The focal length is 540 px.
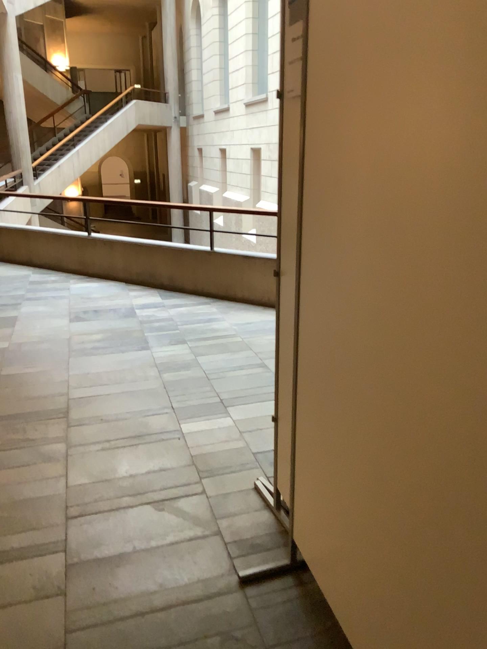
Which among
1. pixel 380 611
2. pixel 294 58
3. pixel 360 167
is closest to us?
pixel 360 167

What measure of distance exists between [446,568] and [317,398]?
66 cm

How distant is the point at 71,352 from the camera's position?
4.12 meters

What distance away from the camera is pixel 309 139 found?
1518 millimetres

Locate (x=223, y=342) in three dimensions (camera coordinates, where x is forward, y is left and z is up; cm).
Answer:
(431, 17, -16)

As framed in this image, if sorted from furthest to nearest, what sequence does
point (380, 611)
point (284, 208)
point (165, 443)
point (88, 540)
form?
point (165, 443) > point (88, 540) > point (284, 208) > point (380, 611)

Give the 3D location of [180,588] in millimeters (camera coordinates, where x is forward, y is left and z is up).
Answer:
(1907, 228, -942)

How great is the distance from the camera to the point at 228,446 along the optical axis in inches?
110

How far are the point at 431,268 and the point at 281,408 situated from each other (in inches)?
44.3

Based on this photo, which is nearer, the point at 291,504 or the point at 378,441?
the point at 378,441

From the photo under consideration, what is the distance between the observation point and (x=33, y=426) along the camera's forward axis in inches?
119

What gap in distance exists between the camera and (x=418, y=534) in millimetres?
1129

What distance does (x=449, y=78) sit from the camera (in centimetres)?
91

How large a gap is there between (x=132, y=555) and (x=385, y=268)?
1542 millimetres

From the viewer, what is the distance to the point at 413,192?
1039 millimetres

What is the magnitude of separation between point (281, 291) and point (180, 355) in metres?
2.24

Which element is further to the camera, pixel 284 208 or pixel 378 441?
pixel 284 208

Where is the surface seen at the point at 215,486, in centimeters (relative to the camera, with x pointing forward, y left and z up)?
(247, 13, -76)

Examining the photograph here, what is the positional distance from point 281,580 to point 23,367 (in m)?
2.63

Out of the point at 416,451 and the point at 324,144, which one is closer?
the point at 416,451

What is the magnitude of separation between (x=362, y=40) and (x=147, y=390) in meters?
2.69

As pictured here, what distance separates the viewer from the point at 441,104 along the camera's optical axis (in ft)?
3.06

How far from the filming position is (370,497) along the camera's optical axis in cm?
133
